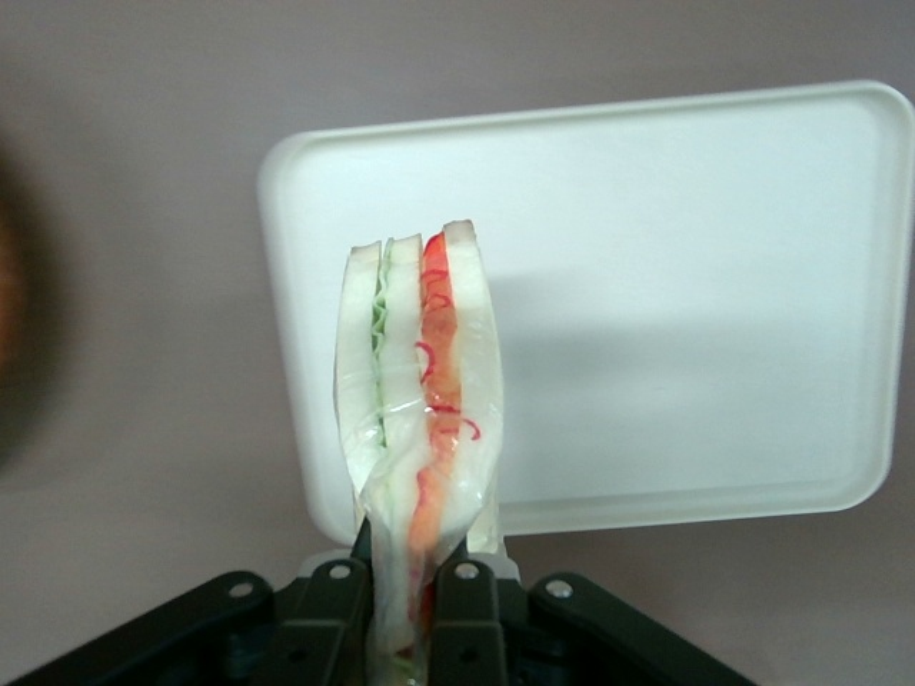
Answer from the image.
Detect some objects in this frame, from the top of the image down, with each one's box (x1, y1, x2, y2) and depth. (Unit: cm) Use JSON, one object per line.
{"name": "white plastic tray", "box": [260, 81, 914, 542], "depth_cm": 34.6}
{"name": "brown round object", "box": [0, 209, 24, 372], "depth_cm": 33.5}

